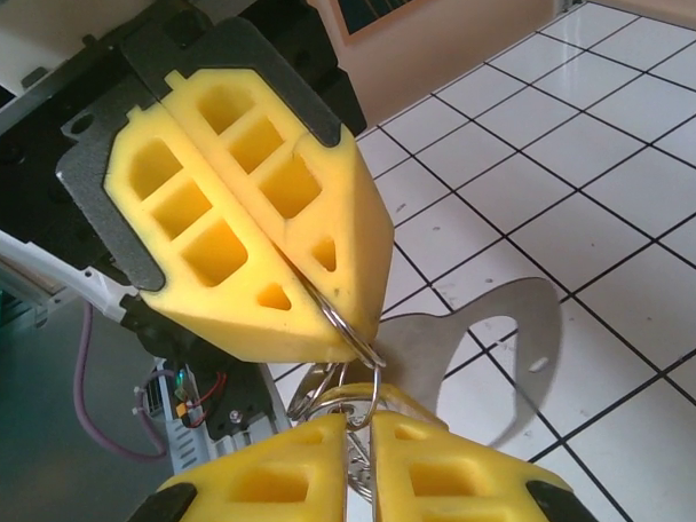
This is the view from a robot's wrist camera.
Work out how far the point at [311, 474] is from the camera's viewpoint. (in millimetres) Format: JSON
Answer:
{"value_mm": 67}
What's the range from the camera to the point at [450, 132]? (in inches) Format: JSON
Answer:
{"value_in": 25.3}
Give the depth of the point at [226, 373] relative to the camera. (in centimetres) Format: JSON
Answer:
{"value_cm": 49.1}
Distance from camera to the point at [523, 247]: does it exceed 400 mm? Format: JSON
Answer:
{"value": true}
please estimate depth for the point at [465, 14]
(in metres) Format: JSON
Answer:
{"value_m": 0.737}
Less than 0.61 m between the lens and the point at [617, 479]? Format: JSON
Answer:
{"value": true}
